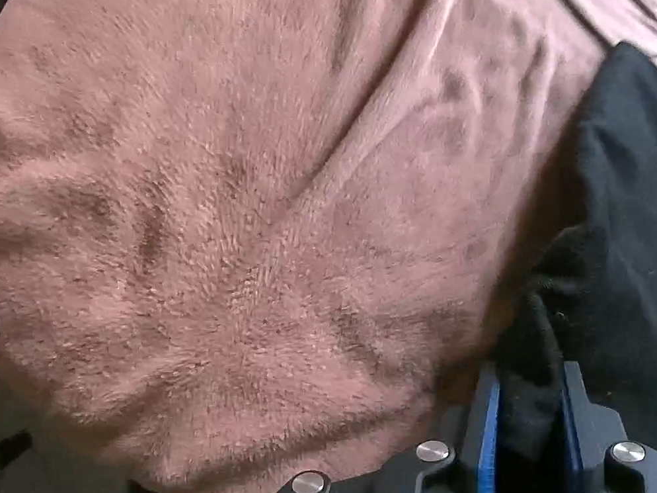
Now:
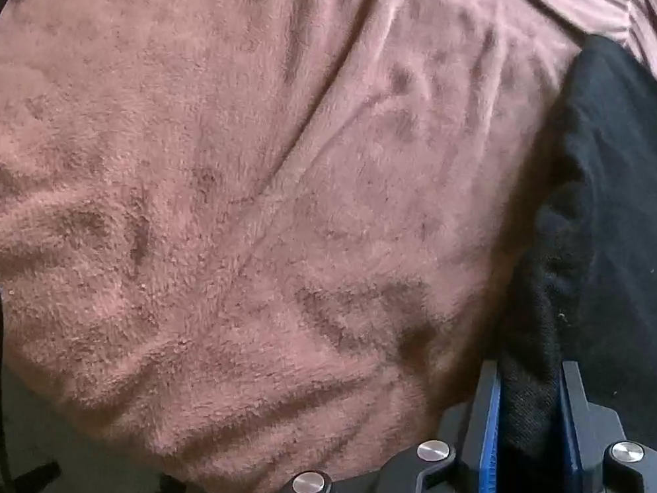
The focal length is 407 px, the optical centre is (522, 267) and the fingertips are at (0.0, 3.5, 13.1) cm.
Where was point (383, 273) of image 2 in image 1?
[425, 297]
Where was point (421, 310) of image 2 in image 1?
[462, 339]
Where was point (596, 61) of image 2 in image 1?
[621, 68]
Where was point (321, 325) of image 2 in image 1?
[356, 350]
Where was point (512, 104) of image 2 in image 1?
[557, 121]
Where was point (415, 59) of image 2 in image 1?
[468, 64]
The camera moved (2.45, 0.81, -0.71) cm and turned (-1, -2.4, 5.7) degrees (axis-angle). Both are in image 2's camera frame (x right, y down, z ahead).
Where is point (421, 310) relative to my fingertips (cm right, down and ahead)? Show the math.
Match in image 1: (462, 339)
Lens distortion: small
With the camera's turn undone = (462, 339) rotated by (1, 2.4, -5.7) degrees = (486, 336)
Disparity in x = 486 - 421 = 65 px
Pixels from centre = 486 - 522 = -36 px
Depth = (focal length × move right - pixels from centre × move ahead) / disparity = (407 × 2.45 - (-36) × (-0.71)) / 65 = (997.15 - 25.56) / 65 = 971.59 / 65 = 14.9 cm
Right of the camera = (x - centre x) × depth / focal length = (421 - 522) × 14.9 / 407 = -3.7 cm
Down from the camera = (y - centre y) × depth / focal length = (310 - 267) × 14.9 / 407 = 1.6 cm
Offset = (right, down, depth) - fingertips = (-3.7, 1.6, 14.9) - (0.0, 3.5, 13.1) = (-3.7, -1.9, 1.8) cm
Is that point where the fingertips would close? no
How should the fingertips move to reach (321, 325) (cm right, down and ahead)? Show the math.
Match in image 1: (356, 350)
Lens distortion: too large to triangulate
Estimated depth ≈ 12.1 cm
Right of the camera ≈ -6.6 cm
Down from the camera ≈ 1.9 cm
Offset = (right, down, depth) - fingertips = (-6.6, 1.9, 12.1) - (0.0, 3.5, 13.1) = (-6.6, -1.6, -1.0) cm
Is that point where the fingertips would close? no
